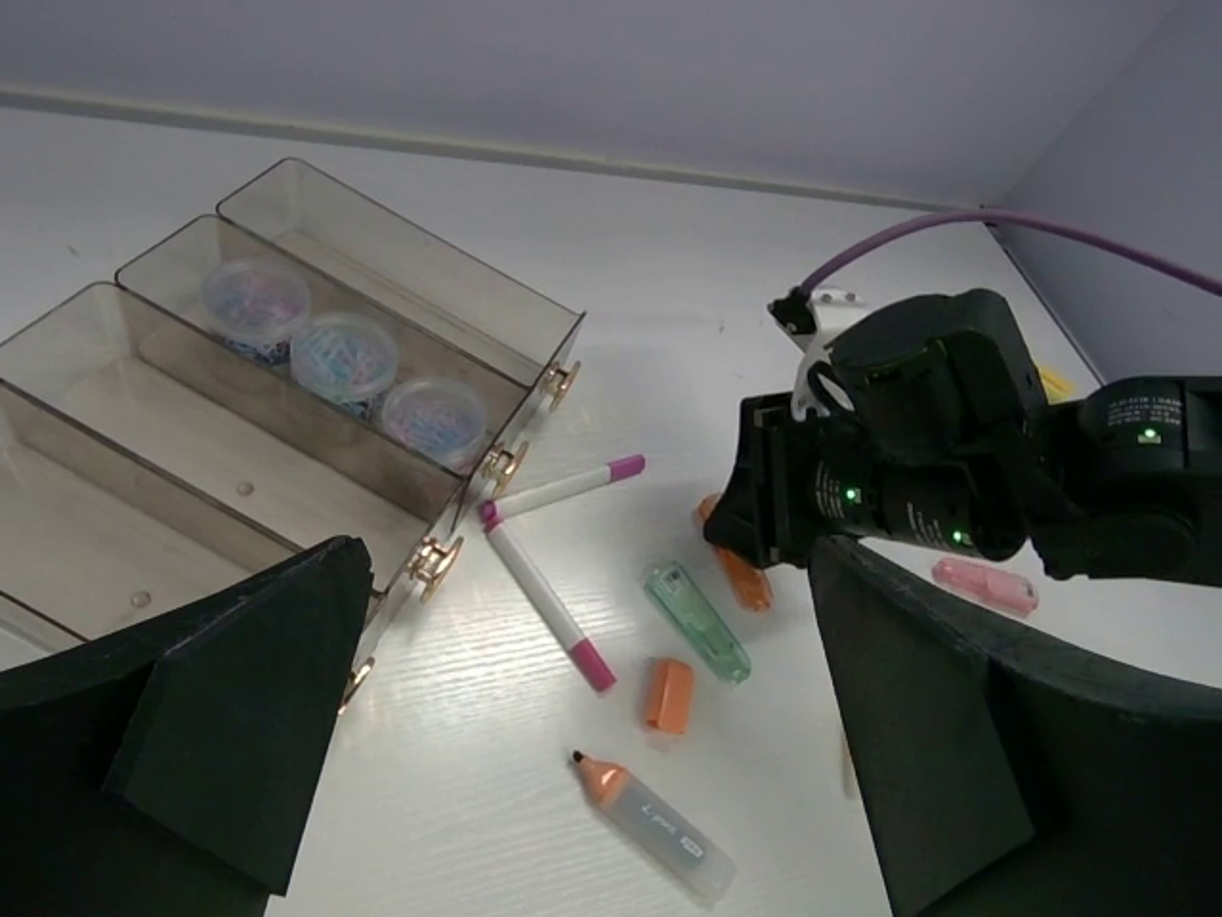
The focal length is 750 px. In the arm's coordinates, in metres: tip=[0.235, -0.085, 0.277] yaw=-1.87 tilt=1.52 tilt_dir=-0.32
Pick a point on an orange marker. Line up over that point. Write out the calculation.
Orange marker: pixel (625, 801)
Spot straight below the gripper: (426, 819)
Offset right in the picture ≈ 0.100 m
Offset up in the picture ≈ 0.013 m
Picture right, in the arm's axes = (cos(yaw), sin(yaw)) = (cos(-1.87), sin(-1.87)) = (-0.295, -0.956)
Picture up, in the arm's axes = (-sin(yaw), cos(yaw)) = (0.956, -0.295)
Move = offset right × picture right + offset up × picture up = 0.100 × (-0.295, -0.956) + 0.013 × (0.956, -0.295) = (-0.017, -0.099) m
Goal = tip + move = (0.235, -0.085) + (-0.017, -0.099) = (0.218, -0.184) m
Distance to move = √((-0.017)² + (-0.099)²) = 0.100 m
Lined up before moving (within 0.02 m)? 0.100 ≥ 0.02, so no
